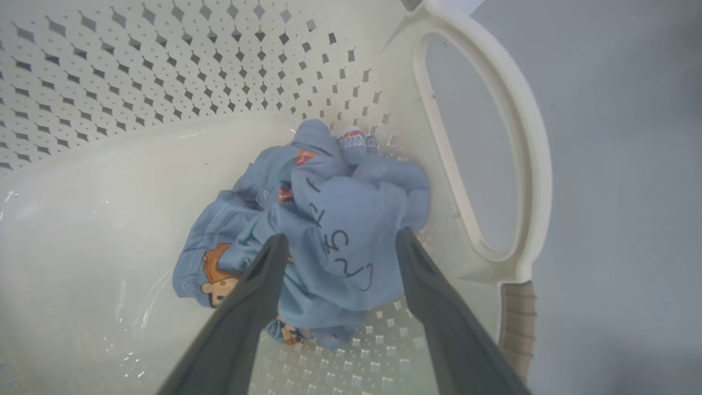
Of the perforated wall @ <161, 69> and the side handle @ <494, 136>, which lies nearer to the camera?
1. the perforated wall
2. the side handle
1

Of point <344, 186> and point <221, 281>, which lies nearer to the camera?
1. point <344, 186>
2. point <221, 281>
1

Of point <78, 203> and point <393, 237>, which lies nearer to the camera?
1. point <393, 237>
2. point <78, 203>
1

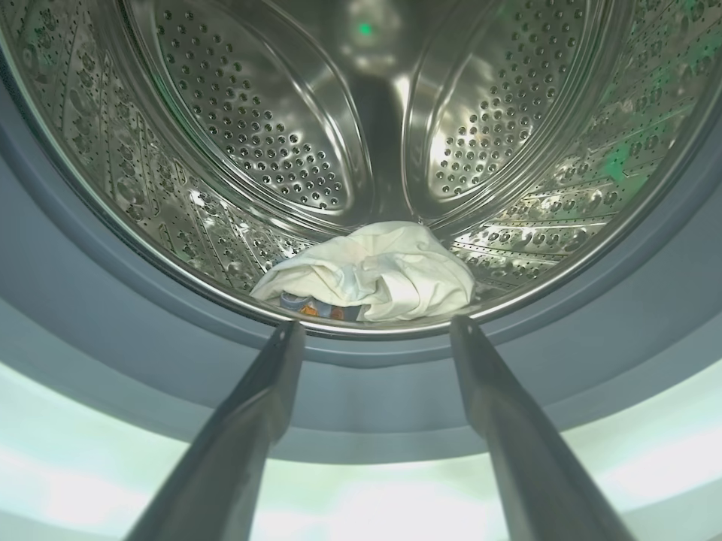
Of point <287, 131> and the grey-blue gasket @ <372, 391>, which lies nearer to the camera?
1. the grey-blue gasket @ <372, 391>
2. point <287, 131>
1

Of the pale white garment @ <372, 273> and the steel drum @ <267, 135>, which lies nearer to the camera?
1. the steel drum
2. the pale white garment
2

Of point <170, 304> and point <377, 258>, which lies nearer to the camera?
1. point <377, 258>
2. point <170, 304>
2

